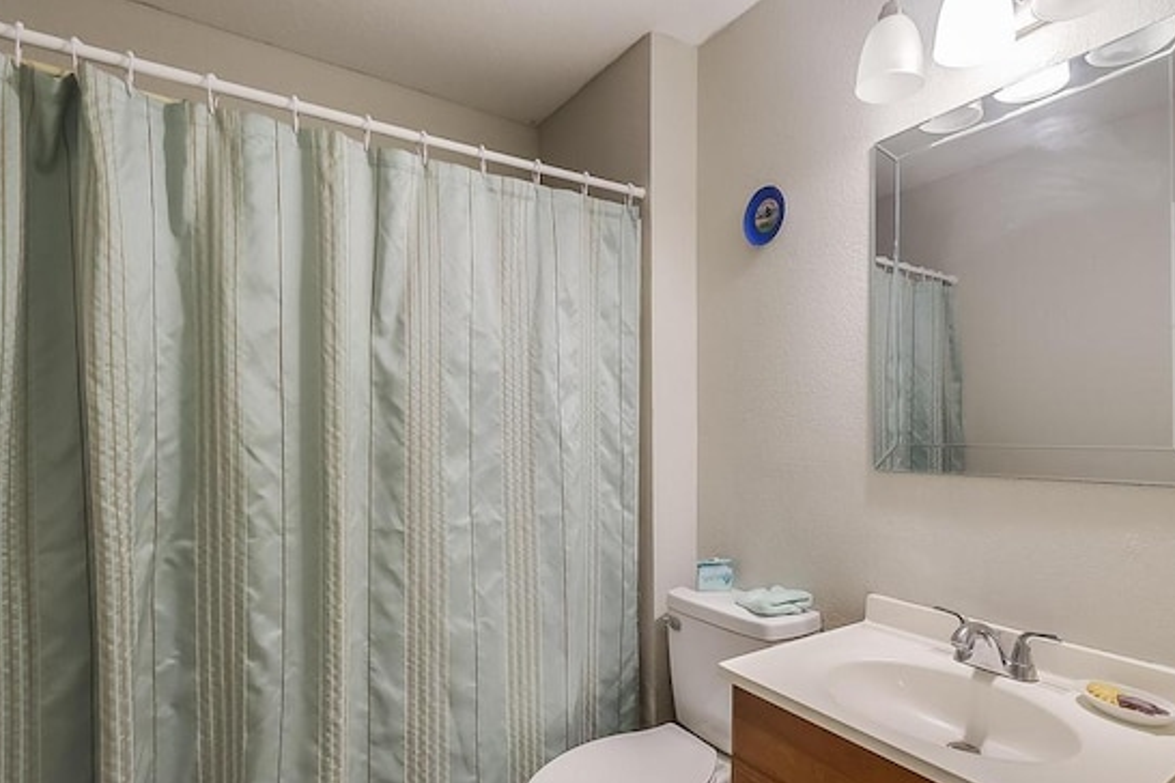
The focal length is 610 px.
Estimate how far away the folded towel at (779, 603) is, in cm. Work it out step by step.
Edge pixels: (738, 605), (813, 596)
True size: about 18.1 cm
Apparent size = sqrt((813 - 738)^2 + (605 - 596)^2) = 76 px
Depth = focal length * true size / apparent size = 610 * 18.1 / 76 = 145.3 cm
